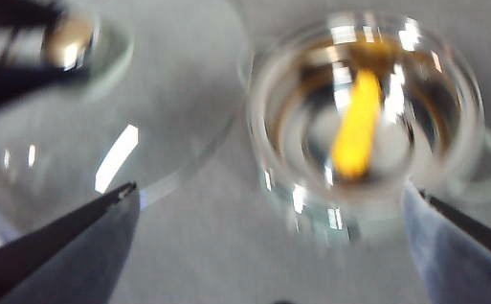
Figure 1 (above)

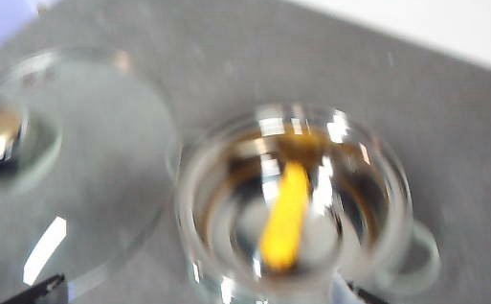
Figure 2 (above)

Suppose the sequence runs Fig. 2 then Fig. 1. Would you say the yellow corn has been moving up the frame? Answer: yes
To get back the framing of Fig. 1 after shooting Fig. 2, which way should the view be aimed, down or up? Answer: down
